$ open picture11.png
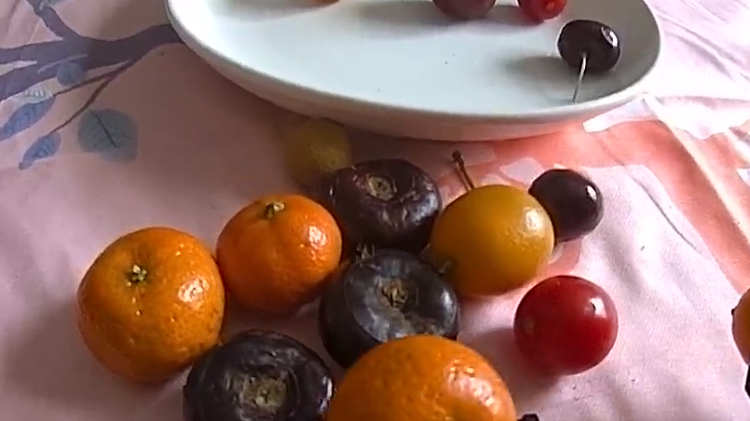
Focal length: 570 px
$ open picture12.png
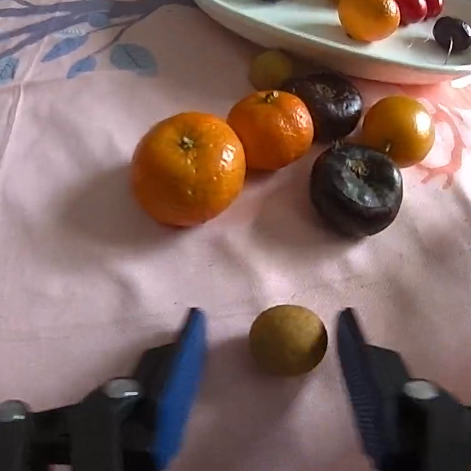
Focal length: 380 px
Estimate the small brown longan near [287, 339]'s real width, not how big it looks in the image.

Probably around 2.5 cm.

